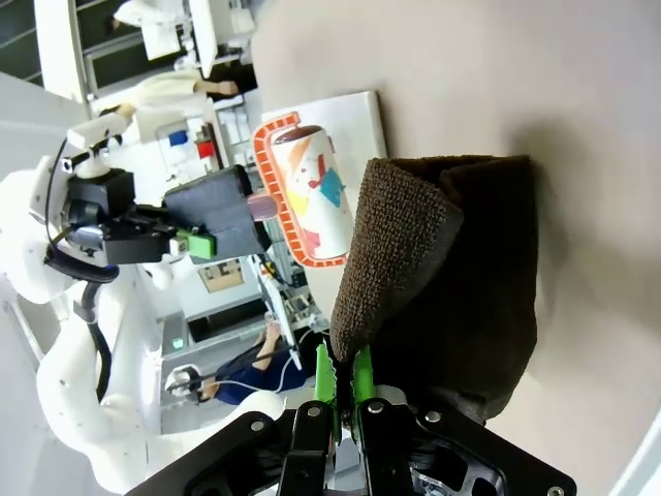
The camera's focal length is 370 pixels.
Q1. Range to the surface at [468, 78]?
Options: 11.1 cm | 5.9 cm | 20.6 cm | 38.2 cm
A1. 20.6 cm

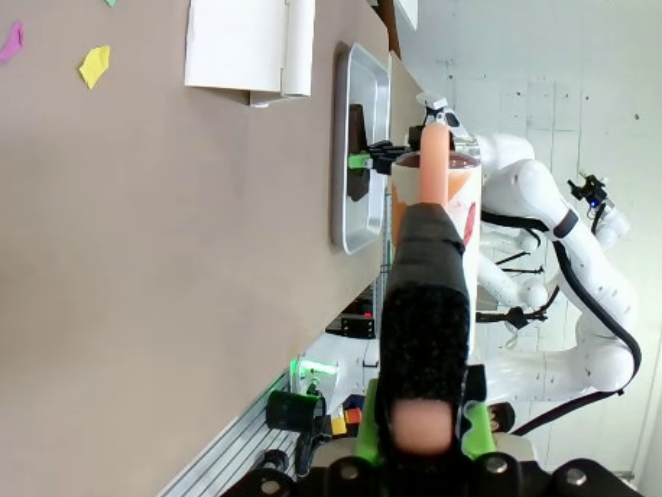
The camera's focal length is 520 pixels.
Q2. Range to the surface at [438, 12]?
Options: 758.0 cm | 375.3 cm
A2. 375.3 cm

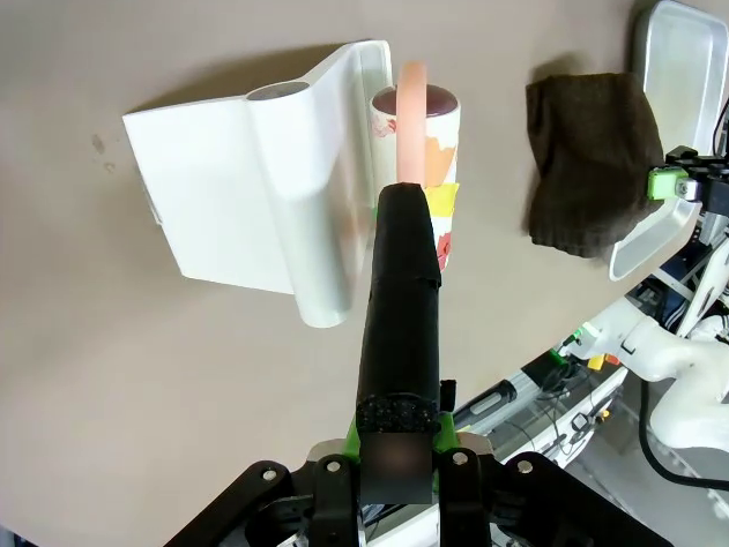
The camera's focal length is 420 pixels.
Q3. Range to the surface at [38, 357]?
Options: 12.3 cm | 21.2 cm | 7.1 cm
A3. 21.2 cm

